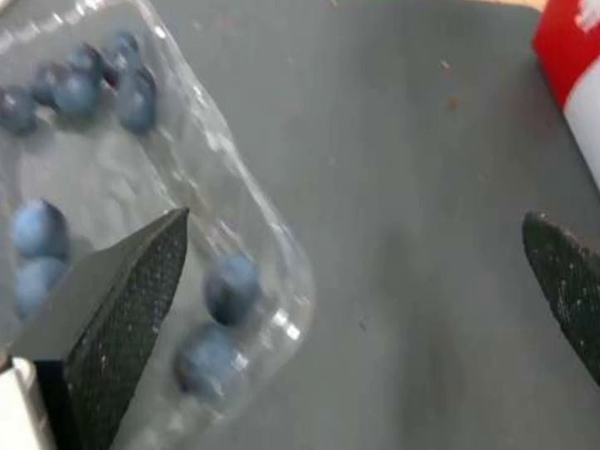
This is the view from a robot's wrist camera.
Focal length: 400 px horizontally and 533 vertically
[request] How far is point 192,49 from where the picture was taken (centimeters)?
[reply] roughly 26.8 centimeters
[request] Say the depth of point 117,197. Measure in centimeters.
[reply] roughly 19.6 centimeters
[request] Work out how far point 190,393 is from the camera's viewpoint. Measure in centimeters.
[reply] roughly 14.7 centimeters
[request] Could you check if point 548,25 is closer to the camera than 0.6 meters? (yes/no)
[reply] yes
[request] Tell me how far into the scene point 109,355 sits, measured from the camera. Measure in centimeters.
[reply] roughly 8.1 centimeters
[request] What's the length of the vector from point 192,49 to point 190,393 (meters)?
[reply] roughly 0.183 meters
